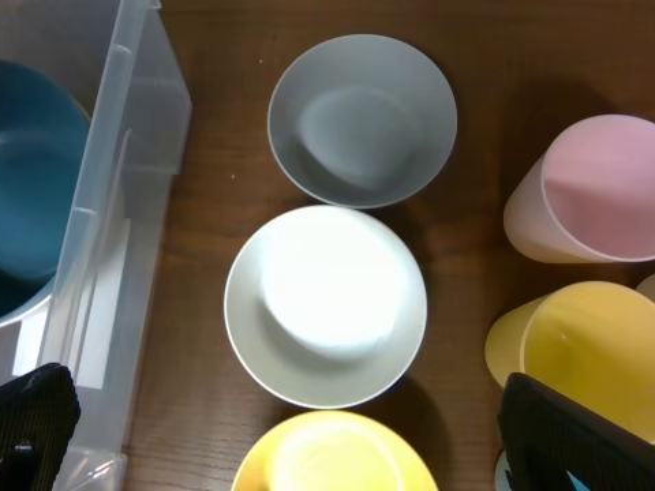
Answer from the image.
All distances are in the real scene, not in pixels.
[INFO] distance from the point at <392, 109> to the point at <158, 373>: 9.9 in.
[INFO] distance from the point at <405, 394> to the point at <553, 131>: 8.3 in.
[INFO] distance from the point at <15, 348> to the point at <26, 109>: 6.7 in.
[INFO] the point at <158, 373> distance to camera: 11.8 in.
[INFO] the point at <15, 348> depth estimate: 11.9 in.
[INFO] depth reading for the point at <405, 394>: 11.7 in.
